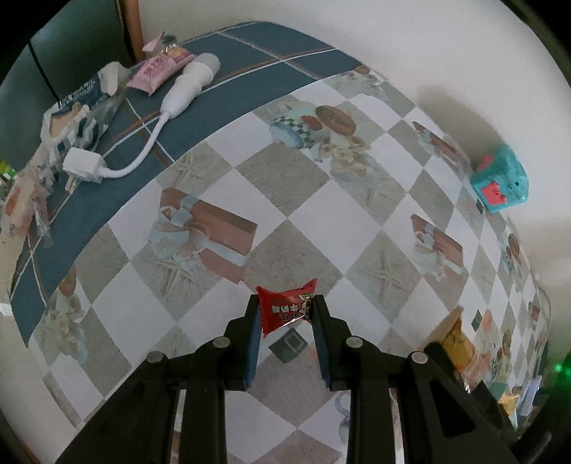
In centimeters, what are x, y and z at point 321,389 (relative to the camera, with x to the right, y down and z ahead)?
(3.0, 11.8, 15.0)

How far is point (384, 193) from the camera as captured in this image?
20.5 cm

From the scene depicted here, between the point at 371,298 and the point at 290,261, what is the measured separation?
0.078 meters

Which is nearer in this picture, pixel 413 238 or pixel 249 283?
pixel 249 283

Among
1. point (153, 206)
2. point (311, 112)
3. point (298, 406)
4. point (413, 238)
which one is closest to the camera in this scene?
point (298, 406)

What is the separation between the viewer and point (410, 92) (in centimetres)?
27.0

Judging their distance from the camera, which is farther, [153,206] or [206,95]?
[206,95]

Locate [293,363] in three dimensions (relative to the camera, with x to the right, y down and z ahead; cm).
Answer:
(0.7, 9.2, 15.3)

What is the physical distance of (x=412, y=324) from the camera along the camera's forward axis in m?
0.175

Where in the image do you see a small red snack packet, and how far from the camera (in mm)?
(286, 309), 118 mm

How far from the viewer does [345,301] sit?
172 millimetres

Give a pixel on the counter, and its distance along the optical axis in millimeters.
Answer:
(321, 200), 191 millimeters

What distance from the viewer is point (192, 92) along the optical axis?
18.7 cm

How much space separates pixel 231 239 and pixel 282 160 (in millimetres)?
89

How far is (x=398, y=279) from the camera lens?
0.603 feet

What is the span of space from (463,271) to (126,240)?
1.181 ft

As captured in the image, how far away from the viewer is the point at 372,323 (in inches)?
6.70

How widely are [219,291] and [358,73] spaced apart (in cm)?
37.7

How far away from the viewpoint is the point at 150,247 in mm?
158
